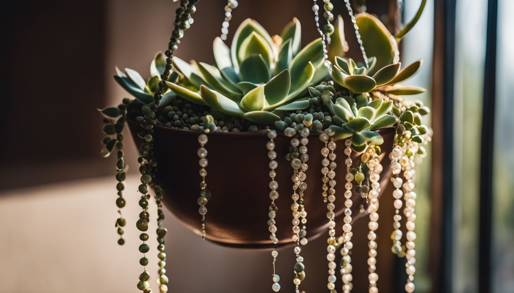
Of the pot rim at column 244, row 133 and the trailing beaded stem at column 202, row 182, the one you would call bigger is the pot rim.
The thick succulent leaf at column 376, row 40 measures 3.1 cm across.
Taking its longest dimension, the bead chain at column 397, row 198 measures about 10.8 cm.
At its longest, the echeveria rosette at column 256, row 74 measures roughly 17.3 cm.
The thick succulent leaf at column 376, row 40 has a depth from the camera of 55.9 cm.
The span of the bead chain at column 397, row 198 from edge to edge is 0.8 cm.
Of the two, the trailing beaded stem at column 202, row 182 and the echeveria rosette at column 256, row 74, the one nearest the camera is the trailing beaded stem.
